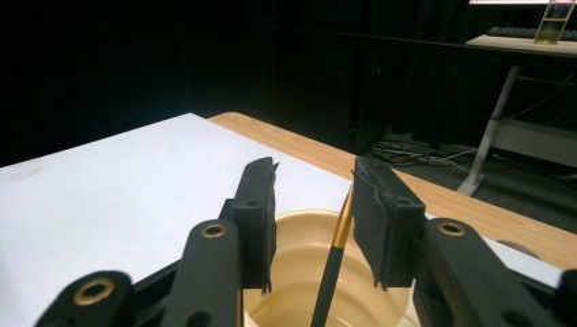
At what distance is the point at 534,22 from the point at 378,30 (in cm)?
62.7

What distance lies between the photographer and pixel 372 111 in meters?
1.653

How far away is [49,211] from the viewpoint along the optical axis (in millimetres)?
320

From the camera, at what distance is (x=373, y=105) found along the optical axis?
5.362 feet

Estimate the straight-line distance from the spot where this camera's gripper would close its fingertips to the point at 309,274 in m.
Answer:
0.105

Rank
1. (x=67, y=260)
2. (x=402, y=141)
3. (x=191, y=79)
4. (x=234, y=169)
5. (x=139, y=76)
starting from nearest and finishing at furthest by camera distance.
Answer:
1. (x=67, y=260)
2. (x=234, y=169)
3. (x=139, y=76)
4. (x=191, y=79)
5. (x=402, y=141)

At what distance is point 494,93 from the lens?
1.657 m

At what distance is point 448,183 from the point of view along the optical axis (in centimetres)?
164.1

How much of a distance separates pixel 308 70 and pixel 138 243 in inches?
55.40

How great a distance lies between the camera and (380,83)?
5.233 feet

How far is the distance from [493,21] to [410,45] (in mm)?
855

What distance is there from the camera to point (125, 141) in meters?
0.473

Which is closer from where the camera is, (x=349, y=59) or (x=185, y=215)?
(x=185, y=215)

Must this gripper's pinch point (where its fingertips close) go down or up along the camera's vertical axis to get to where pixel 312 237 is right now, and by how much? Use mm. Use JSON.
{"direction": "down", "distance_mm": 39}

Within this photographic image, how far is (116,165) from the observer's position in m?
0.407

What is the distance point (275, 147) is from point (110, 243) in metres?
0.282

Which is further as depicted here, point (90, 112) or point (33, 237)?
point (90, 112)

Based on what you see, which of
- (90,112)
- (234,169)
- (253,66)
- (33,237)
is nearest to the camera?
(33,237)

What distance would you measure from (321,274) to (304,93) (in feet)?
4.929

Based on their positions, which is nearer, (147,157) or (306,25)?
(147,157)

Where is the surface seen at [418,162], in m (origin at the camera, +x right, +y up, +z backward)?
(0.809, 0.003, -1.830)

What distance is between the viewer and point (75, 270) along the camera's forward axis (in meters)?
0.254

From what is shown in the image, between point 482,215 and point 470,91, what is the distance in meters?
1.675

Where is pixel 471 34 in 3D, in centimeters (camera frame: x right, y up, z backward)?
(100.4, 70.3, -160.5)

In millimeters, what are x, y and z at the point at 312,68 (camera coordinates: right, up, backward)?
(126, 488, -1529)

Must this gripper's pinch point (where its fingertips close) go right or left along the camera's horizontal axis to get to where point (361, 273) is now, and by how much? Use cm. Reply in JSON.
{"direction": "right", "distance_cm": 3.8}

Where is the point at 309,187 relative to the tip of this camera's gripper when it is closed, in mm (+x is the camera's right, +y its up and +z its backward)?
(18, -23, -258)
